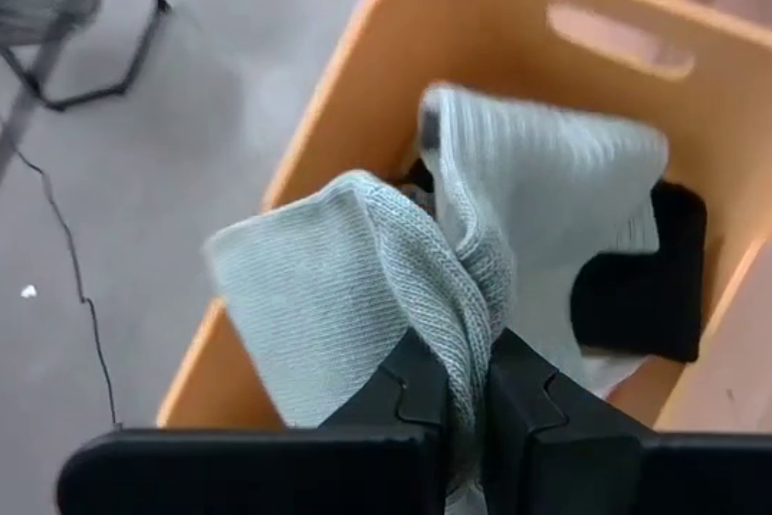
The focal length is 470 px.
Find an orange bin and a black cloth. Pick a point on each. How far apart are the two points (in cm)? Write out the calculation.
Orange bin: pixel (756, 111), depth ≈ 13.5 cm
Black cloth: pixel (634, 301), depth ≈ 14.5 cm
Difference across the image ≈ 6.5 cm
Depth difference = 14.5 − 13.5 = 1.0 cm
Distance = √(difference across the image² + depth difference²) = √(6.5² + 1.0²) = 6.6 cm
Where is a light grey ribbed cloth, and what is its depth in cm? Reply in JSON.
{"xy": [341, 269], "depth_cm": 10.9}
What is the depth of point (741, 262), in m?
0.140
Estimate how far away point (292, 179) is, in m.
0.149
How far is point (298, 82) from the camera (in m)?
1.141
